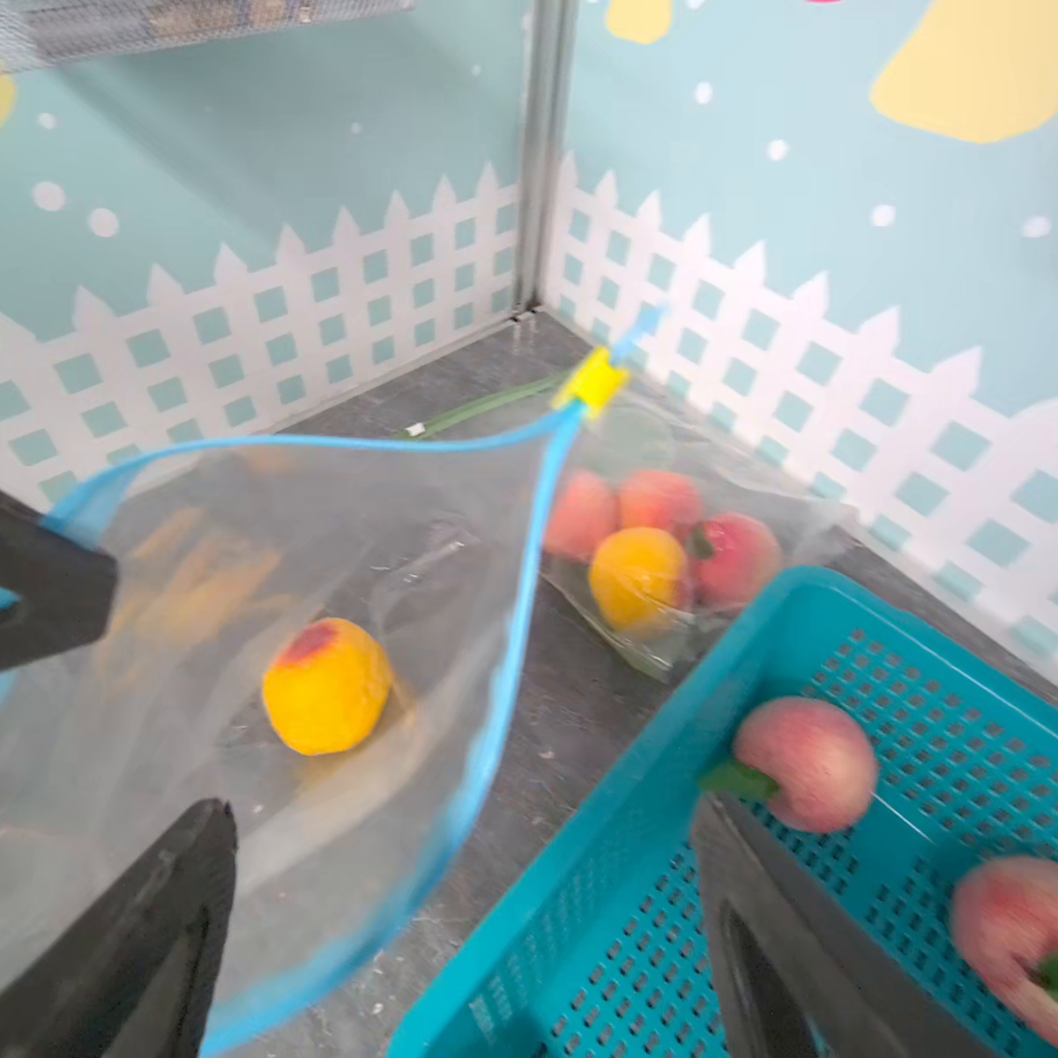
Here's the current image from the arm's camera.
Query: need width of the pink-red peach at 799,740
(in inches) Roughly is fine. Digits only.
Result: 2
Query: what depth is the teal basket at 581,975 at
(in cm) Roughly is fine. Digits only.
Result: 33
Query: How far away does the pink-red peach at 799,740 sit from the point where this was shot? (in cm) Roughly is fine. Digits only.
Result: 34
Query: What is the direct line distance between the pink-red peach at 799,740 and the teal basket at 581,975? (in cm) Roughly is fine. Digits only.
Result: 17
